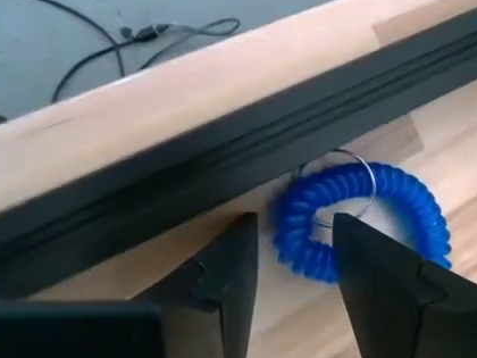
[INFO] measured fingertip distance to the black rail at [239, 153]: 3.2 cm.
